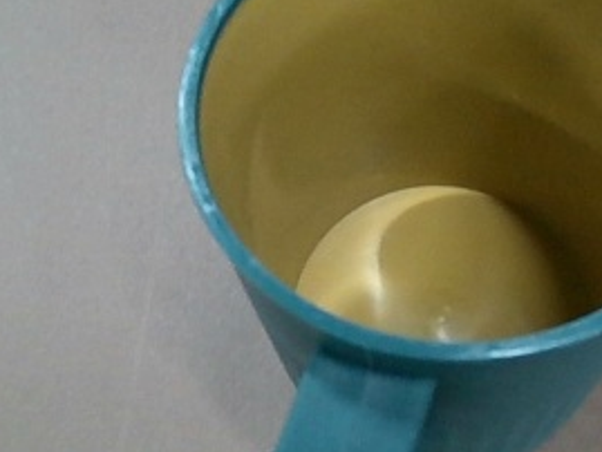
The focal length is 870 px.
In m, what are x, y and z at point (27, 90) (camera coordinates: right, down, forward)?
(-0.095, -0.048, 0.317)

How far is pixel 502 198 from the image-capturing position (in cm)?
21.4

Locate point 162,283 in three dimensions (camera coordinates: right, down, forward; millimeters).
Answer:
(-39, 16, 253)

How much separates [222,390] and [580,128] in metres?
0.113

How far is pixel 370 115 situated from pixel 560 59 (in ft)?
0.148

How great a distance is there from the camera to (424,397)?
0.396ft

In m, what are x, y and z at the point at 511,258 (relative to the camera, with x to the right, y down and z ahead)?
(0.052, 0.008, 0.209)

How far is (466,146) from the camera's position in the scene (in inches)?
8.00

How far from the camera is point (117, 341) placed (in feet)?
0.808

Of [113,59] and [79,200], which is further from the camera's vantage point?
[113,59]

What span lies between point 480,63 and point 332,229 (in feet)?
0.196

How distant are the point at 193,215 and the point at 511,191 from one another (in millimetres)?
99

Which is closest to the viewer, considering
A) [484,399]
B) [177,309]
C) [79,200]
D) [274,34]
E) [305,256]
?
[484,399]

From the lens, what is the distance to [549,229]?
0.680 feet

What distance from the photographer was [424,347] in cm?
11.5

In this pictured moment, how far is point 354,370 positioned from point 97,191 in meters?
0.175

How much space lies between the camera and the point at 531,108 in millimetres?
182

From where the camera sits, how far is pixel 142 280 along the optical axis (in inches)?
10.05

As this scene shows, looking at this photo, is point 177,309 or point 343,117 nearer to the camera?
point 343,117

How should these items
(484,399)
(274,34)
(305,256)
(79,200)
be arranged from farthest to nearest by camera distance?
(79,200)
(305,256)
(274,34)
(484,399)

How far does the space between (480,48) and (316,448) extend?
93 mm

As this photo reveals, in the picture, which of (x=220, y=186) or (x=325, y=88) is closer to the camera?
(x=220, y=186)

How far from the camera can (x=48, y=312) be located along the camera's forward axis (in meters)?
0.259
